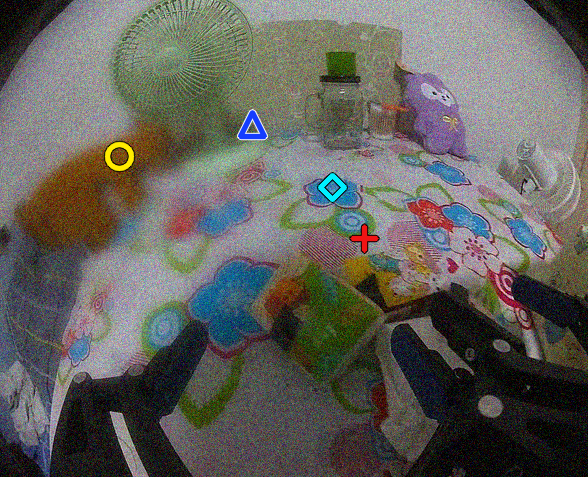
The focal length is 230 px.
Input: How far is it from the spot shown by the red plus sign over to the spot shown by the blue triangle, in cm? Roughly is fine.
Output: 41
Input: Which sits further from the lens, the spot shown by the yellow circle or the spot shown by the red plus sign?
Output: spot shown by the yellow circle
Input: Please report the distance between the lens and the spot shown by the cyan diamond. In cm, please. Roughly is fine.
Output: 28
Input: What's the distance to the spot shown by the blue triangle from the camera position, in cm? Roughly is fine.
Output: 48
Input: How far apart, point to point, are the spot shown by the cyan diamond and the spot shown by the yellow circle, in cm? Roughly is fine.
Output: 53
